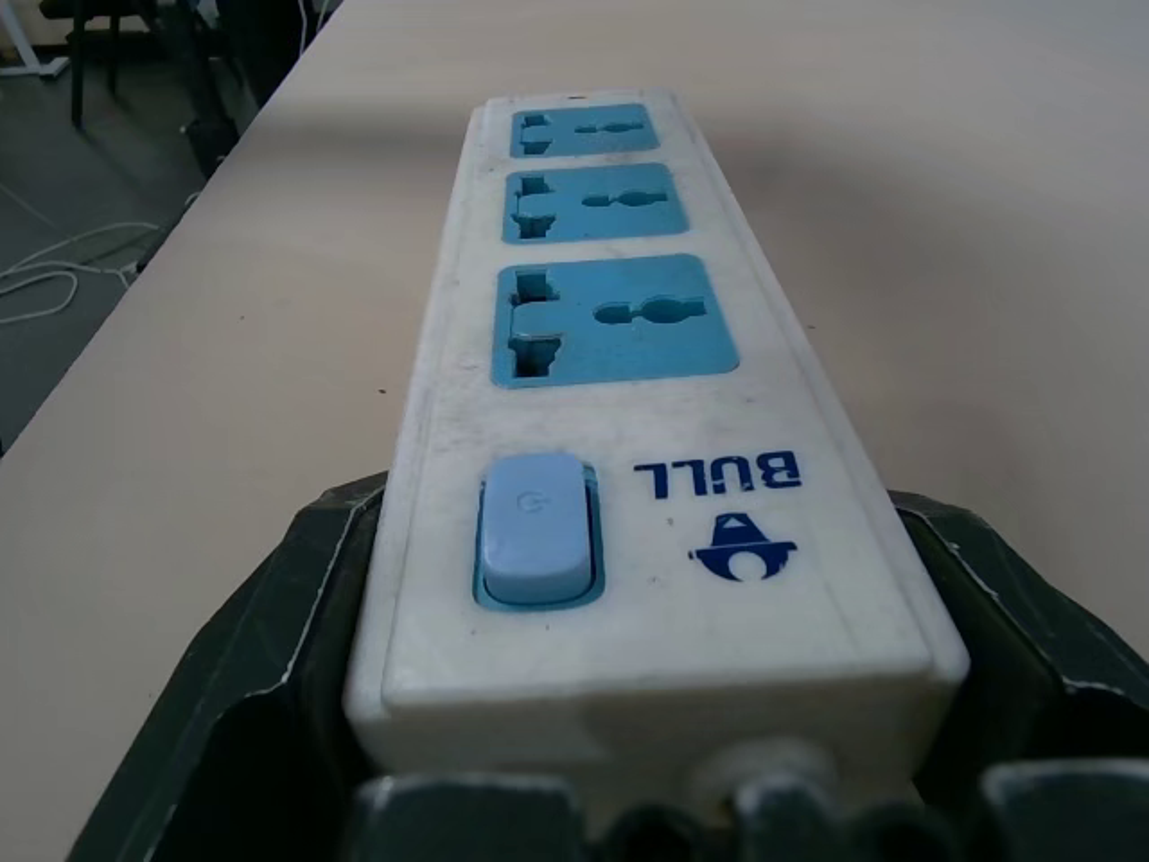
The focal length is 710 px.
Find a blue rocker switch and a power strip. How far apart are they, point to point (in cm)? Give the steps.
Blue rocker switch: pixel (535, 555), depth ≈ 6.4 cm
Power strip: pixel (649, 573), depth ≈ 6.6 cm
Gap in the image plane ≈ 1.1 cm
Depth gap = 6.6 − 6.4 = 0.2 cm
Straight-line distance = √(gap in the image plane² + depth gap²) = √(1.1² + 0.2²) = 1.1 cm
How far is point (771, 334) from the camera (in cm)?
9.4
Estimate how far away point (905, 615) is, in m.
0.06
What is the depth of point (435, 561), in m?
0.07
